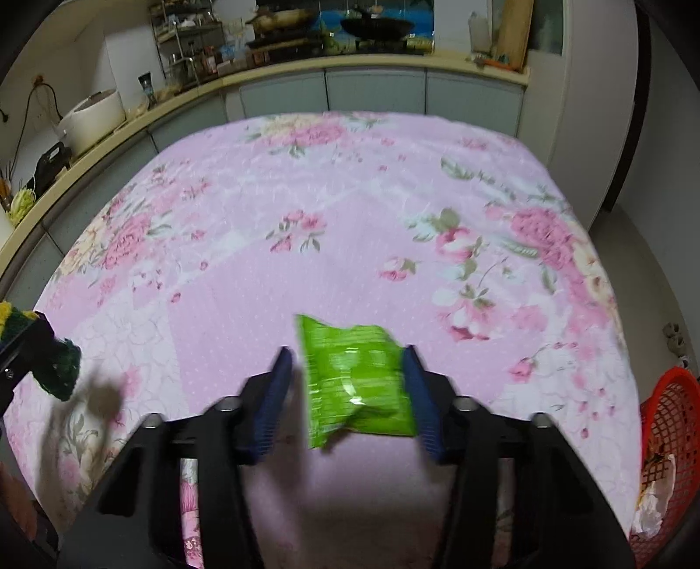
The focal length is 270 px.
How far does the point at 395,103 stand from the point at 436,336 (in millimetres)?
974

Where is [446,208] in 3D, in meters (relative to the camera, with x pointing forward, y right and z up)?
(0.194, 0.077, 0.061)

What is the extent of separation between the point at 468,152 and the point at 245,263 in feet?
0.899

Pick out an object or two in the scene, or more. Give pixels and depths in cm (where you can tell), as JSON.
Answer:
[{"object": "pink floral cloth", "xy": [350, 197], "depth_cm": 21.6}, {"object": "green wrapper", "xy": [357, 379], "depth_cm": 10.7}, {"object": "red basket", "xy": [670, 420]}]

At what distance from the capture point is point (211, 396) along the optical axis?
0.400 ft

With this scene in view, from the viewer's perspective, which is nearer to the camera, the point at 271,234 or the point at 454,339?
the point at 454,339

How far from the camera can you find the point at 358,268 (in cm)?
16.8

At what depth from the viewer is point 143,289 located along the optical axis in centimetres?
17.5

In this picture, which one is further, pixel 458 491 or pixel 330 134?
pixel 330 134

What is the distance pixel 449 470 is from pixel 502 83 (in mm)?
1101

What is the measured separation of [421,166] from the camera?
0.792 ft

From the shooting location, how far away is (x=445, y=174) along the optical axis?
229 millimetres

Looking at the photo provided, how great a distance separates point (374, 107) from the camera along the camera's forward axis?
83.1 centimetres

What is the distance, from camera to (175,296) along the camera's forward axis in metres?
0.167

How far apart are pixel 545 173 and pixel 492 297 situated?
25.9cm

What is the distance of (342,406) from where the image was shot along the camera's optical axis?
10.1 centimetres

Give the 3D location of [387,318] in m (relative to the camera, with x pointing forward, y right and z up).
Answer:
(0.144, 0.022, -0.017)

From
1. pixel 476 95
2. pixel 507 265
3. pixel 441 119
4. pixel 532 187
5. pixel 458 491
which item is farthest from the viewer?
pixel 476 95
